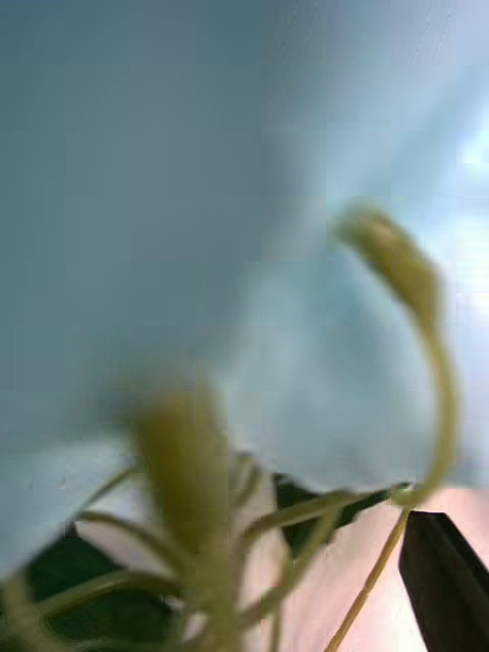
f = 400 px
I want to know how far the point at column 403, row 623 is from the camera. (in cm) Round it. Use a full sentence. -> Seen from the camera, the point at column 403, row 623 lies at a depth of 15cm.
